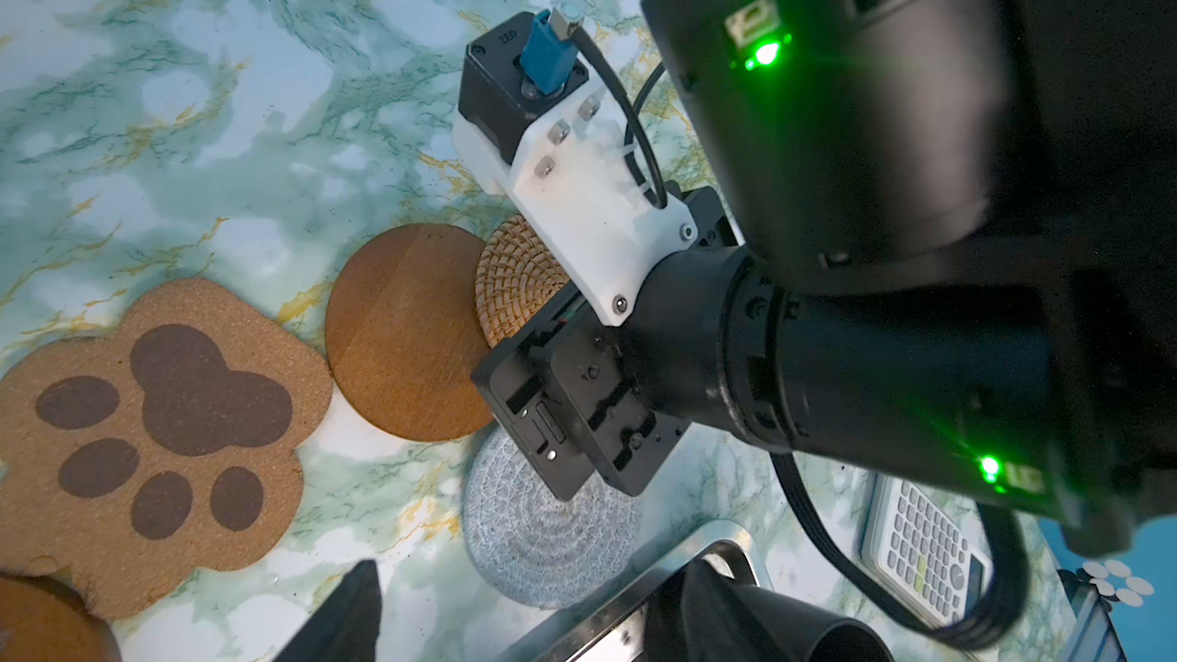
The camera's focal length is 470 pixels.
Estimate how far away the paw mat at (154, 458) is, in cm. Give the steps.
Real size ≈ 10.4 cm
Opposite edges: (91, 337), (211, 569)
Size in the image = √((211 − 91)² + (569 − 337)²) = 261 px
Depth = focal length × real size ÷ size in the image = 470 × 10.4 ÷ 261 = 18.7 cm
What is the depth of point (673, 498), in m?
0.310
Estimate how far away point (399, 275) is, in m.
0.249
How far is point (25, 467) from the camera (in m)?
0.182
